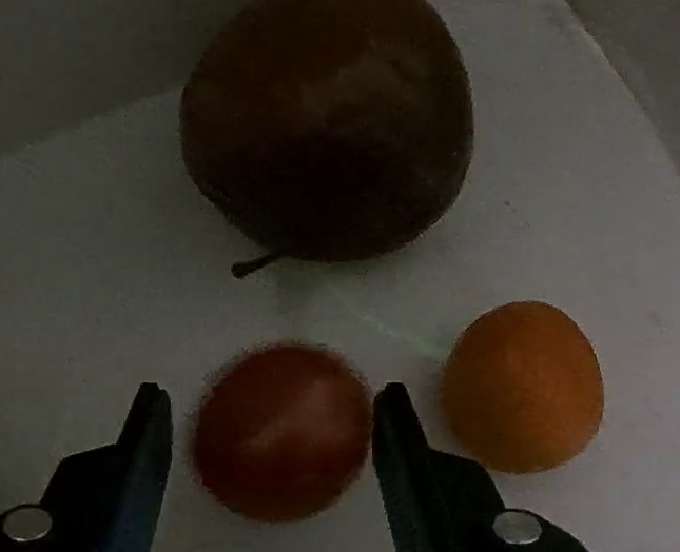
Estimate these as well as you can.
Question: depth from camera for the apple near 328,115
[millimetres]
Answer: Depth: 119 millimetres.

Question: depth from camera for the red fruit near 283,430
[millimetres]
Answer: Depth: 105 millimetres.

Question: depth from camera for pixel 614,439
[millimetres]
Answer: Depth: 164 millimetres.

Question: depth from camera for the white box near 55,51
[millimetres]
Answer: Depth: 142 millimetres.

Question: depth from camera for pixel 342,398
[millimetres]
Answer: Depth: 112 millimetres.

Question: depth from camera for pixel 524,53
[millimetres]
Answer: Depth: 187 millimetres.

